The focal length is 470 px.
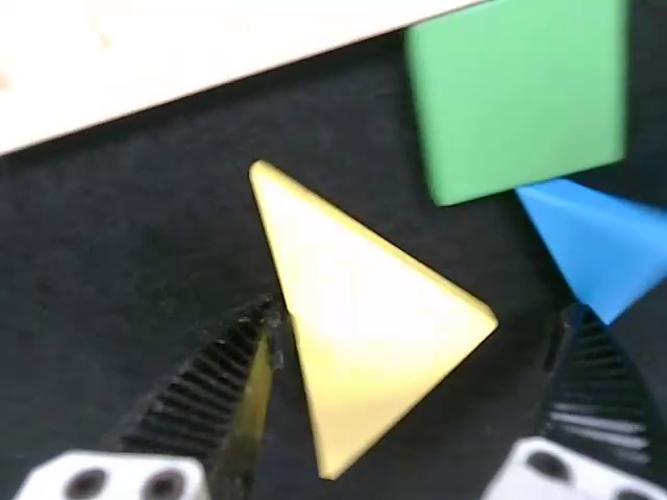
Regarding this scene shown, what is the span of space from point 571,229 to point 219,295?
8.4cm

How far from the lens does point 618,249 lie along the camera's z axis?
0.104 m

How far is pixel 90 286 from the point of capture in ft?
0.384

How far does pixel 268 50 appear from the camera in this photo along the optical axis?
0.091 meters

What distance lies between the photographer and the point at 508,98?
9.3 centimetres

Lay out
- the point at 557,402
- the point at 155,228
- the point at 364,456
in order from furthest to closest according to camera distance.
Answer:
the point at 364,456, the point at 155,228, the point at 557,402

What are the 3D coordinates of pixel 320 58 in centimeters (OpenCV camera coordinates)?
(-0.1, -3.7, 9.6)

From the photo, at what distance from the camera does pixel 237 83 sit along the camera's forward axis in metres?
0.097

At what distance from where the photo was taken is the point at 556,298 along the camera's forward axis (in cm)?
12.7

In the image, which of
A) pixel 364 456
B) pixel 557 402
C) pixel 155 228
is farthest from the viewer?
pixel 364 456

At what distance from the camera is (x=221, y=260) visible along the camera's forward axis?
0.374 ft

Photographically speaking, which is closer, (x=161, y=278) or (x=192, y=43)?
(x=192, y=43)

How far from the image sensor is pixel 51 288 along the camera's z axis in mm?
117

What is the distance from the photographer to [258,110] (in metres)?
0.099

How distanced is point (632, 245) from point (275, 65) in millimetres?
84

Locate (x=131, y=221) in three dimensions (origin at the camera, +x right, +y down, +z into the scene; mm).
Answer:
(-45, -5, 108)

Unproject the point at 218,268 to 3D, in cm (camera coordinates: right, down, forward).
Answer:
(-2.7, 0.6, 11.5)

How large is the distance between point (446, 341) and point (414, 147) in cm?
4.8

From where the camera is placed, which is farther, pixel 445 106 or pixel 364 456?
pixel 364 456

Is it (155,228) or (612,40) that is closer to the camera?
(612,40)

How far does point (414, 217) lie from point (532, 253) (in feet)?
0.108

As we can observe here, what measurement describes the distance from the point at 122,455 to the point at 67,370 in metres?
0.064

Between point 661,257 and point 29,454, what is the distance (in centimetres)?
17.8
